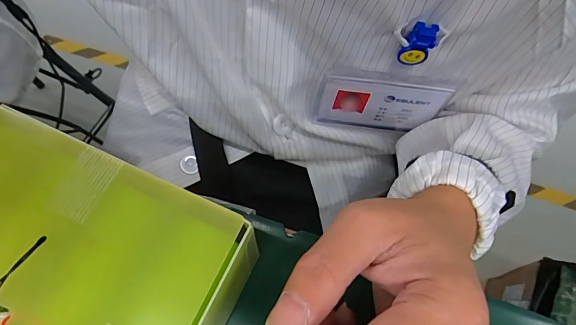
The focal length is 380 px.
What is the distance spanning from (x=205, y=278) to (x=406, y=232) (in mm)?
86

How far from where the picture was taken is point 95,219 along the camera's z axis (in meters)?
0.160

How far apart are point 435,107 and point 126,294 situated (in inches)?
9.85

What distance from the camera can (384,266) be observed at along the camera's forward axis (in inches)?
6.30

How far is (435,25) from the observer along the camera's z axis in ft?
0.731

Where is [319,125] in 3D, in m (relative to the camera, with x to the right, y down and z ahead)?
(0.028, -0.032, 0.336)

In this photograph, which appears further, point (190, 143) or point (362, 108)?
point (190, 143)

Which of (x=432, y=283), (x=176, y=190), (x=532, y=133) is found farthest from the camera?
(x=532, y=133)

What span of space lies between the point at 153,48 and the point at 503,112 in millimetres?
268

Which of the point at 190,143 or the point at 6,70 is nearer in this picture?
the point at 190,143

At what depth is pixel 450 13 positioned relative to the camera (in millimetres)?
216

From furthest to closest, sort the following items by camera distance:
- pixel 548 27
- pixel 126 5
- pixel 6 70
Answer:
pixel 6 70 → pixel 126 5 → pixel 548 27

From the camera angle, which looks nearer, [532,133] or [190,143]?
[532,133]

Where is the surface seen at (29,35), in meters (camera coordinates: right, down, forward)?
(-0.469, -0.230, 0.691)

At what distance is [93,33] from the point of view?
995 mm

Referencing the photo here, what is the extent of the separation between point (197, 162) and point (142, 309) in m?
0.246

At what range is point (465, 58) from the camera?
0.807ft

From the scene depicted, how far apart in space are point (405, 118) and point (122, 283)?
0.805ft

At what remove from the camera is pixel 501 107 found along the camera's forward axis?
0.943 feet

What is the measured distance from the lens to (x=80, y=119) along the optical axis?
0.923 meters

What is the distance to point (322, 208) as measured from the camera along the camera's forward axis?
15.30 inches

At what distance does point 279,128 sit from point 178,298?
210mm

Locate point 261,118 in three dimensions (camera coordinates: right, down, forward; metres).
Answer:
(-0.023, -0.038, 0.326)
